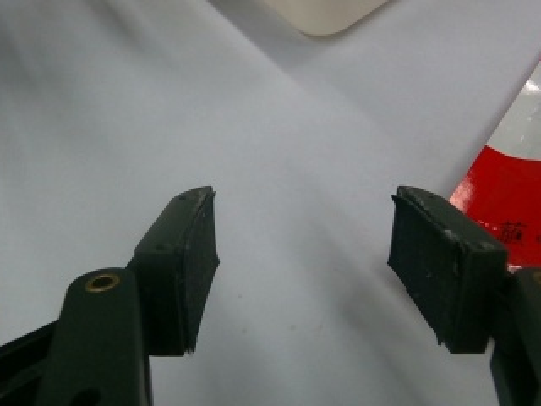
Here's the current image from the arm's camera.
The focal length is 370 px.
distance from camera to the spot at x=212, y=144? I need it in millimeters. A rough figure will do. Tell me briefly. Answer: Estimated at 186 millimeters.
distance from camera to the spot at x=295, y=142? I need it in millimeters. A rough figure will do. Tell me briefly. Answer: Estimated at 176 millimeters.
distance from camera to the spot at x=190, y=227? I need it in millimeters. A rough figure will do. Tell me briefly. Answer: Estimated at 82 millimeters.
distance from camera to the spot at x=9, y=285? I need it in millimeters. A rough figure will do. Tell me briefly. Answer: Estimated at 173 millimeters.
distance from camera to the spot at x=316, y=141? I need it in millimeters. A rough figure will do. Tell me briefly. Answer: Estimated at 174 millimeters.
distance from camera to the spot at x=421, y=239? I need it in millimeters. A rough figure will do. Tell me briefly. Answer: Estimated at 89 millimeters.
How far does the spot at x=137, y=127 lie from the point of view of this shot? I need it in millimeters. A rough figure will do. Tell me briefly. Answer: Looks like 203 millimeters.
